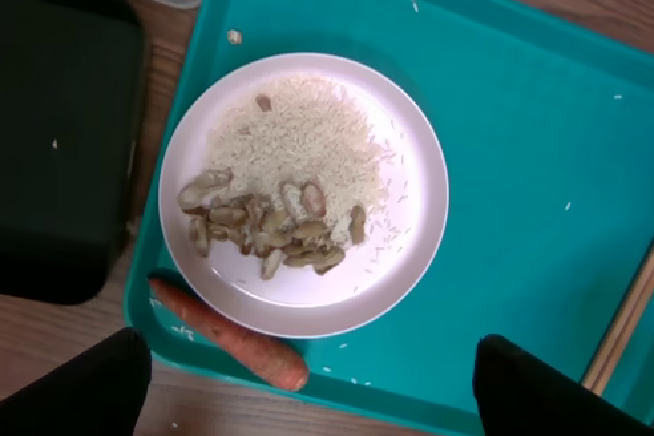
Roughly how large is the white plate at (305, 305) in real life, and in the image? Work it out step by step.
Actual size ≈ 18.7 cm
Edge pixels: (160, 195), (447, 195)
Size in pixels = 447 − 160 = 287 px
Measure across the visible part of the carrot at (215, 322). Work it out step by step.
Actual size ≈ 12.7 cm
Edge pixels: (150, 279), (305, 382)
Size in pixels = √((305 − 150)² + (382 − 279)²) = 186 px
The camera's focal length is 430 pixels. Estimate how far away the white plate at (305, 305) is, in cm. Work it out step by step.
Depth = focal length × actual size / size in pixels = 430 × 18.7 / 287 = 28.0 cm
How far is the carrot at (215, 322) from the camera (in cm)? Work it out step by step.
Depth = focal length × actual size / size in pixels = 430 × 12.7 / 186 = 29.4 cm
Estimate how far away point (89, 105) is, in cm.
27.5
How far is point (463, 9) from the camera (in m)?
0.281
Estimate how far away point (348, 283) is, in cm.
30.8
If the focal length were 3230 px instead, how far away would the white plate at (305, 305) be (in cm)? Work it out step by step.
Depth = focal length × actual size / size in pixels = 3230 × 18.7 / 287 = 210.5 cm
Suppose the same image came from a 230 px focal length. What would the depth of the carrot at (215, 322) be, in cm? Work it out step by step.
Depth = focal length × actual size / size in pixels = 230 × 12.7 / 186 = 15.7 cm
